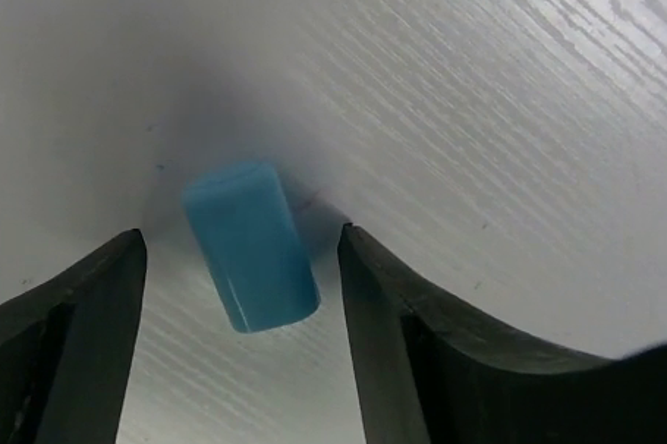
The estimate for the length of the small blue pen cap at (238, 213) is 4.2 cm.
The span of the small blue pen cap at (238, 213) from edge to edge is 2.3 cm.
